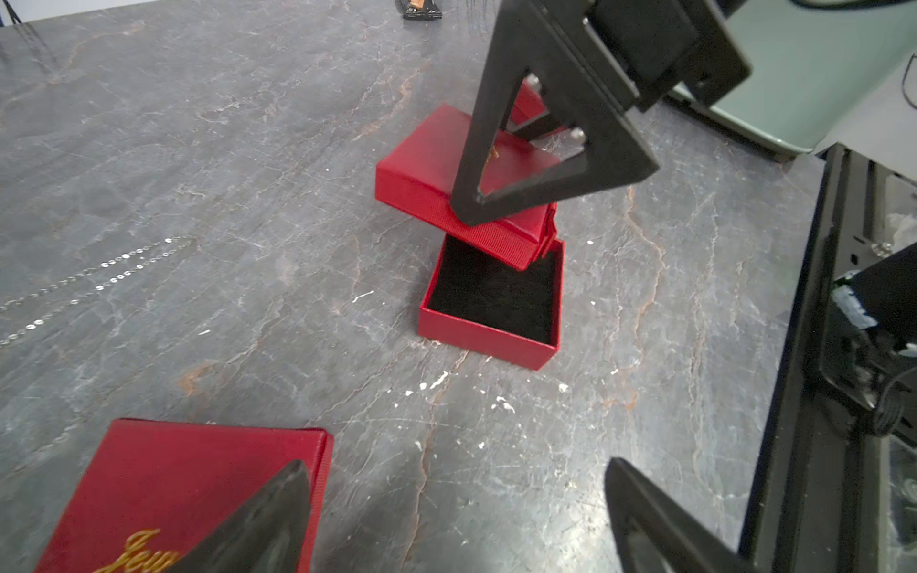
Does shifting the gripper rightward move it toward the lid at column 415, row 175?
A: No
B: Yes
=> A
Versus the red jewelry box at column 170, row 478, is the lid at column 415, row 175 further right or further left in the image?
A: right
B: left
=> A
In the image, is the lid at column 415, row 175 down or up with respect to the red jewelry box at column 170, row 478?
A: down
B: up
=> B
Moving forward 0.21 metres, would the gripper's fingertips go farther than the lid at column 415, row 175?
A: Yes
B: No
=> A
